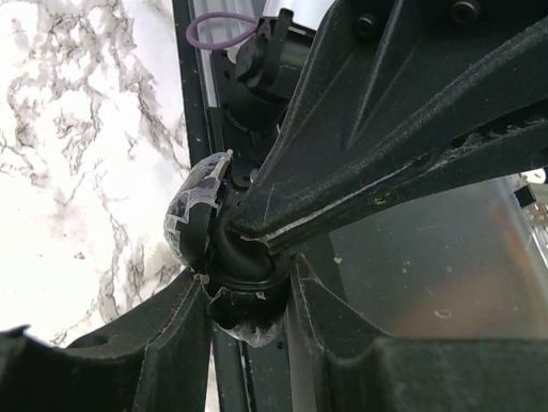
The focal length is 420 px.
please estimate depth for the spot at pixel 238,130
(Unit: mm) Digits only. 486
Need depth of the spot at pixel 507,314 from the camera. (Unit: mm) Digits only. 552
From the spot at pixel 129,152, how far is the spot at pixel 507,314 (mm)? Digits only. 514
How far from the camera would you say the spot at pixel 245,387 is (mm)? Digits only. 368
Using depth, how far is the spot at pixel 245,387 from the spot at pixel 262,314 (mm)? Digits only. 287
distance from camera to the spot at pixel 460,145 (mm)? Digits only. 100
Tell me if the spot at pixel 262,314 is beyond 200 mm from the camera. no
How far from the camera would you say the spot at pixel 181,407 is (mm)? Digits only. 83
